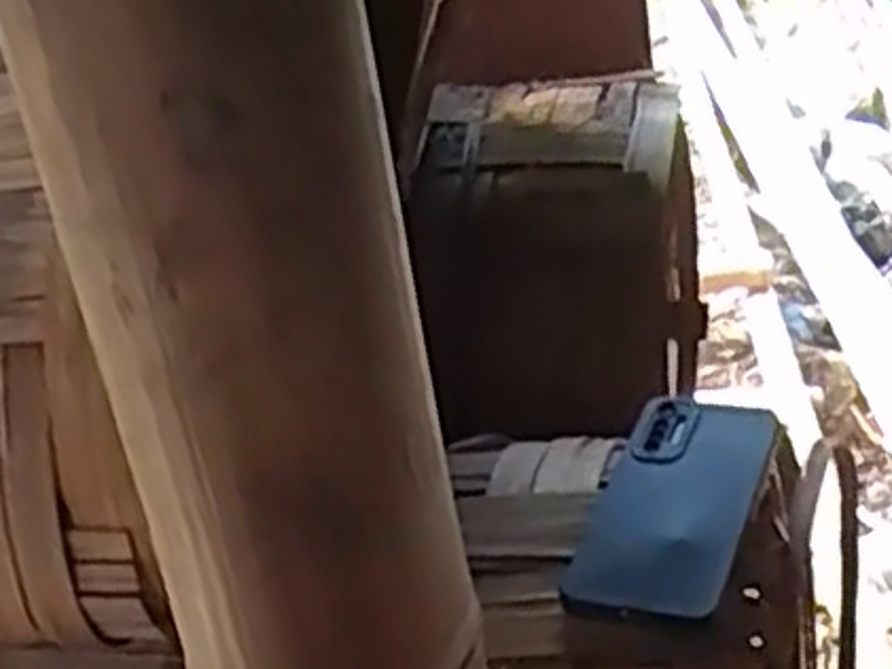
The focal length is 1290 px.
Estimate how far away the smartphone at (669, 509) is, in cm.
64.1
